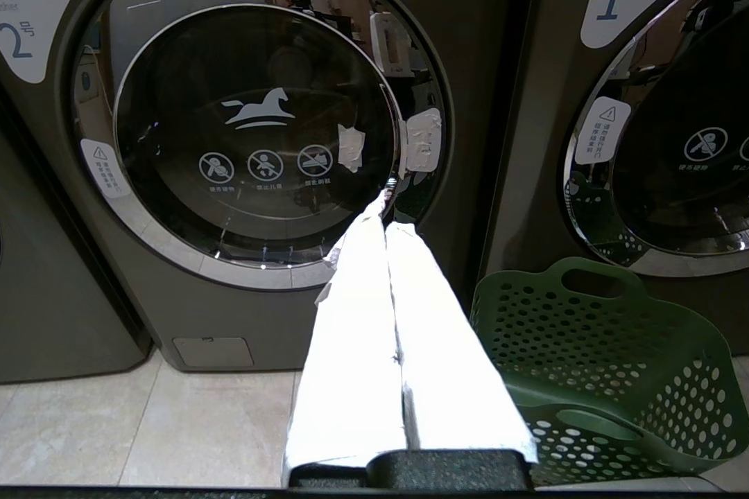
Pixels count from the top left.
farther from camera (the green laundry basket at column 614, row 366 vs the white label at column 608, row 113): green laundry basket
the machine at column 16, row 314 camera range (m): 0.92
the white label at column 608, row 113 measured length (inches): 4
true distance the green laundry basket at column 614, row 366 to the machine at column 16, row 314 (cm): 120
